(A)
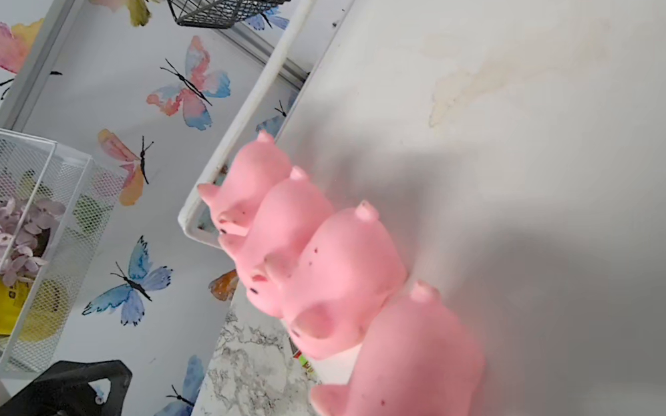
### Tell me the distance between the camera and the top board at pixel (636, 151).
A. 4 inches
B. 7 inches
A.

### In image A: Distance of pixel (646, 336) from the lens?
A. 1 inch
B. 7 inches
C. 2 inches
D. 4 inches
D.

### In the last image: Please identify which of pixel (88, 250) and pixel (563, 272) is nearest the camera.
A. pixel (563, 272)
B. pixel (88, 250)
A.

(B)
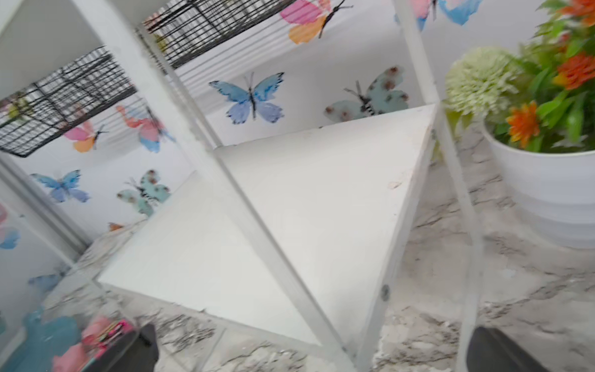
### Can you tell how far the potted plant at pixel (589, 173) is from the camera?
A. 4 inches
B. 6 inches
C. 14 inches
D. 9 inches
D.

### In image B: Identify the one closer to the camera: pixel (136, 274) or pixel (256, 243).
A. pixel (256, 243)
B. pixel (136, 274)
A.

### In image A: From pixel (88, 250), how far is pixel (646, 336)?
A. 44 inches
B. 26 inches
B.

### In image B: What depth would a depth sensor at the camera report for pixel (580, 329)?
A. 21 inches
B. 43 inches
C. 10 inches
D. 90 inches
C.

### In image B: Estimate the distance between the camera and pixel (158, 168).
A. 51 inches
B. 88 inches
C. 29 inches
C.

